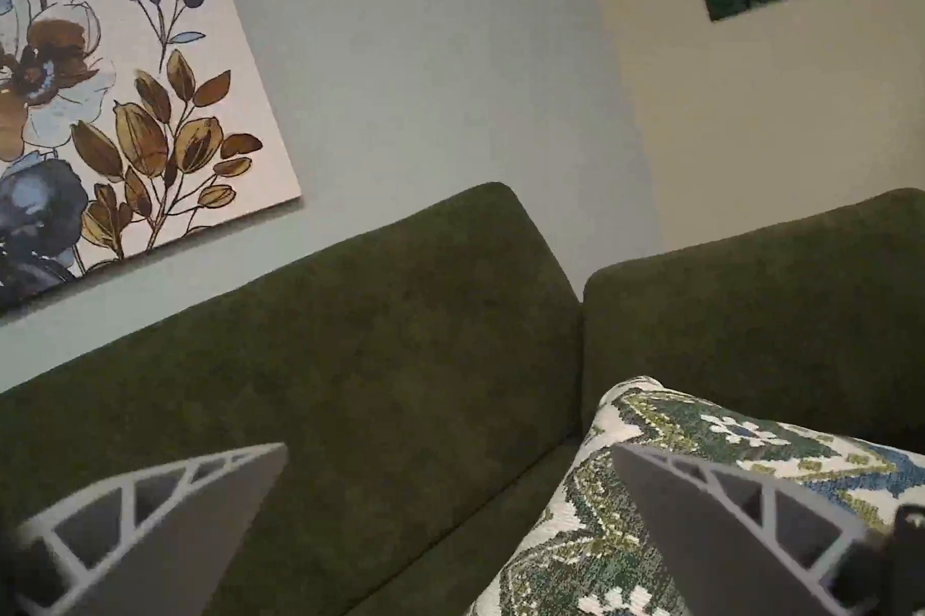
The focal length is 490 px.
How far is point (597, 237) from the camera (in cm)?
155.3
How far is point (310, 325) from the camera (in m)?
0.67
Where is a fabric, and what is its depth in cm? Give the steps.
Location: (409, 356)
Endpoints: (192, 307), (371, 592)
Size in pixels = sqrt((371 - 192)^2 + (592 - 307)^2) = 337 px
Actual size ≈ 43.6 cm
Depth = focal length * actual size / size in pixels = 490 * 43.6 / 337 = 63.4 cm
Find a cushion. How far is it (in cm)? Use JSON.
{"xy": [840, 300], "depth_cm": 49.1}
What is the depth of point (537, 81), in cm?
136.9
